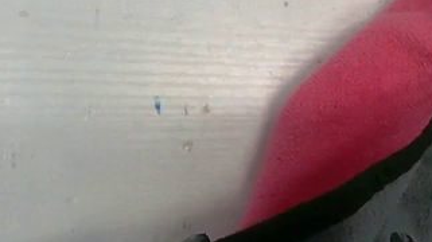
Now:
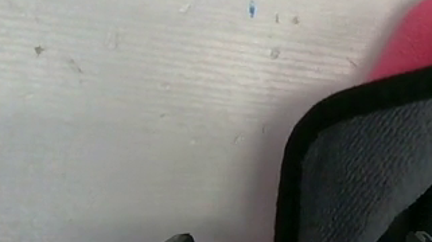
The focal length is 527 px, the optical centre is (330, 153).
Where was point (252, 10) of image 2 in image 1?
[158, 106]
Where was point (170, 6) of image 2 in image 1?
[67, 115]
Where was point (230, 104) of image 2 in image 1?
[145, 205]
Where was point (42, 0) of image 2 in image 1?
out of view
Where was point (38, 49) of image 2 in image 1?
out of view
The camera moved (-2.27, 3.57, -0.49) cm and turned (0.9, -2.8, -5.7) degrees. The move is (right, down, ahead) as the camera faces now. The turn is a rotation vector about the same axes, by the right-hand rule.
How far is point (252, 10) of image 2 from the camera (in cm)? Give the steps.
Match in image 1: (158, 106)
Lens distortion: small
Without the rotation = (158, 106) rotated by (-0.9, 2.8, 5.7) degrees = (191, 100)
Disparity in y = 100 - 10 = 90 px
Pixels from centre = 100 - 153 = -53 px
Depth = (focal length * move down - pixels from centre * move ahead) / disparity = (527 * 3.57 - (-53) * (-0.49)) / 90 = (1881.39 - 25.97) / 90 = 1855.42 / 90 = 20.6 cm
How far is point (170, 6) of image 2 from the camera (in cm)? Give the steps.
Match in image 1: (67, 115)
Lens distortion: small
Without the rotation = (67, 115) rotated by (-0.9, 2.8, 5.7) degrees = (103, 100)
Disparity in y = 100 - 6 = 94 px
Pixels from centre = 100 - 153 = -53 px
Depth = (focal length * move down - pixels from centre * move ahead) / disparity = (527 * 3.57 - (-53) * (-0.49)) / 94 = (1881.39 - 25.97) / 94 = 1855.42 / 94 = 19.7 cm
